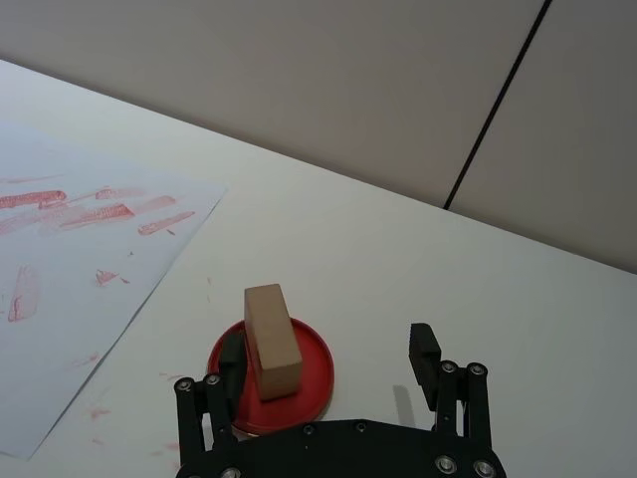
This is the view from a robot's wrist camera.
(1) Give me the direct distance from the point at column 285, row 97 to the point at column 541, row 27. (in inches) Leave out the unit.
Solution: 8.5
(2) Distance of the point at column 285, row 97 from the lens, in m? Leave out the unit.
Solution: 0.369
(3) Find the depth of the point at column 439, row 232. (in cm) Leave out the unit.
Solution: 34.4
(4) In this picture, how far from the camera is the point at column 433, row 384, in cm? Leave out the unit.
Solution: 15.3
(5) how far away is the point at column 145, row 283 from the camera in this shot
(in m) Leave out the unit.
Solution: 0.253
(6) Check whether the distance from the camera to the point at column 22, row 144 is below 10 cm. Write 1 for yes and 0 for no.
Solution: 0
